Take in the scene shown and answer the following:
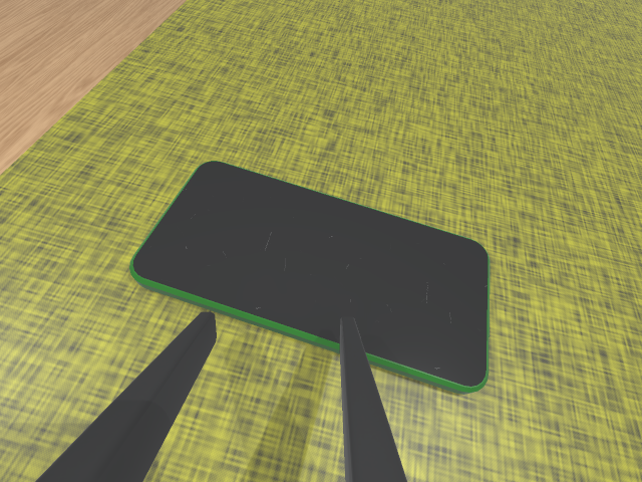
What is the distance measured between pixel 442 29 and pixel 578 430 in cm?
32.0

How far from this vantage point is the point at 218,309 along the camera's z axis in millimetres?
138

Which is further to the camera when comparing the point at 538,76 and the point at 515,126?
the point at 538,76

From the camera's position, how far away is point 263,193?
170 millimetres

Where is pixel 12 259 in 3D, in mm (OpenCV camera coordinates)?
(-133, 8, 144)

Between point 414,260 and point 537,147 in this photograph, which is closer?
point 414,260

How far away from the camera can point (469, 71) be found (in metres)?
0.27

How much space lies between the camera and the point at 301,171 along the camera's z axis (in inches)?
7.57

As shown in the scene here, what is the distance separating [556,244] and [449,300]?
0.280 ft

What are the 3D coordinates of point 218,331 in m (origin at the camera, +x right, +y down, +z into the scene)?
(-0.043, 0.038, 0.139)

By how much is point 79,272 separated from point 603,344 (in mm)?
240

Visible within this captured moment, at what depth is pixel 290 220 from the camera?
0.16m

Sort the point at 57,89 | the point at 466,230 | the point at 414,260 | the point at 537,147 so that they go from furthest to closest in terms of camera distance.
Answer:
the point at 57,89 > the point at 537,147 > the point at 466,230 > the point at 414,260

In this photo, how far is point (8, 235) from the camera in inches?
5.91

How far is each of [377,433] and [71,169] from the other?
19.1cm

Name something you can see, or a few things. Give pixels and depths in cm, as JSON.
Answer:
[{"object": "phone", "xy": [324, 272], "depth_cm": 15.0}]

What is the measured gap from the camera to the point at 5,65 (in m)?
1.18

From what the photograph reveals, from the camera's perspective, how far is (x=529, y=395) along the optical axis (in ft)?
0.46
